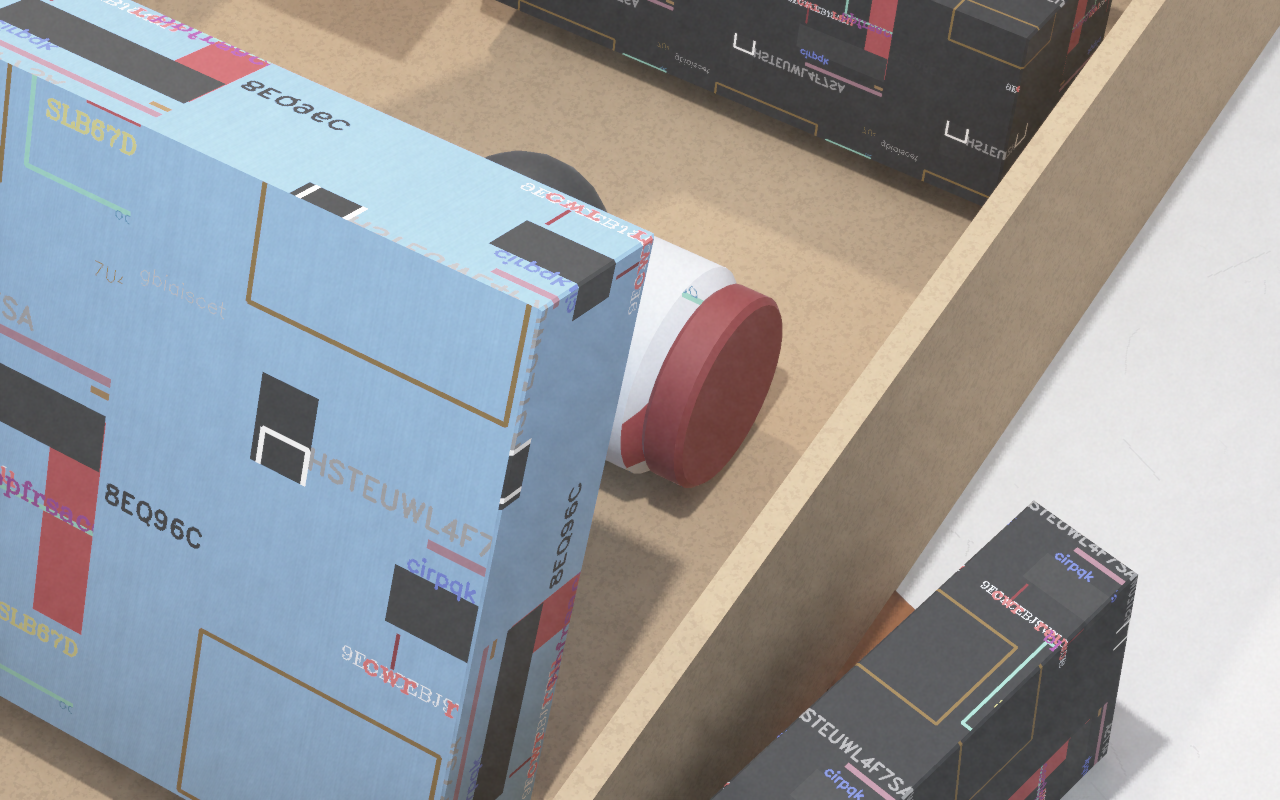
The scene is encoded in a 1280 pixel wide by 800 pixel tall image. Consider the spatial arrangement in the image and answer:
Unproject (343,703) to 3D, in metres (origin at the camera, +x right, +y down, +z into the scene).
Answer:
(-0.083, 0.085, 0.833)

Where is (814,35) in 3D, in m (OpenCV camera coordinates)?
(0.060, -0.126, 1.023)

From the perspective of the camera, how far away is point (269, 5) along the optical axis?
3.678 feet

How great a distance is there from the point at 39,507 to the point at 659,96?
1.047ft

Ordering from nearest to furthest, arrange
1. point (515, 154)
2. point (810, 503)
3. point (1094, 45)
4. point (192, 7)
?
1. point (810, 503)
2. point (515, 154)
3. point (1094, 45)
4. point (192, 7)

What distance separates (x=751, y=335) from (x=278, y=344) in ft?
0.65

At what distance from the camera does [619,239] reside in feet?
2.58

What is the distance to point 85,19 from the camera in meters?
0.84

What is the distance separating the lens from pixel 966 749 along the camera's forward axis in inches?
31.81

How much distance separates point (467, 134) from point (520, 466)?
0.32 metres

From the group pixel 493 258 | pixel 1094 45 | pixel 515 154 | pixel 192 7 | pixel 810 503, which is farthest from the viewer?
pixel 192 7

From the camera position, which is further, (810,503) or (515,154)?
(515,154)

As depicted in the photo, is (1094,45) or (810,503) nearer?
(810,503)

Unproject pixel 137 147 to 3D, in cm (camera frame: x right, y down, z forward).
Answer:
(-13.4, -6.8, 79.4)

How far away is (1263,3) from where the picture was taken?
3.491 ft

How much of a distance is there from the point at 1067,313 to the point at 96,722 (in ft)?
1.15

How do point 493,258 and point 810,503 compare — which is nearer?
point 493,258

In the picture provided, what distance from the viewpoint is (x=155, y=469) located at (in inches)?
32.90

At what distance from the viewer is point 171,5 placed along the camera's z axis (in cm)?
112.3

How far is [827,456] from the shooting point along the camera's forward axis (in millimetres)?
835

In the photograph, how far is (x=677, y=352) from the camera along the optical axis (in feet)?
3.04

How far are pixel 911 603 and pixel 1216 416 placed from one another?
12.8cm

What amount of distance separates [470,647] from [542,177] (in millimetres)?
165
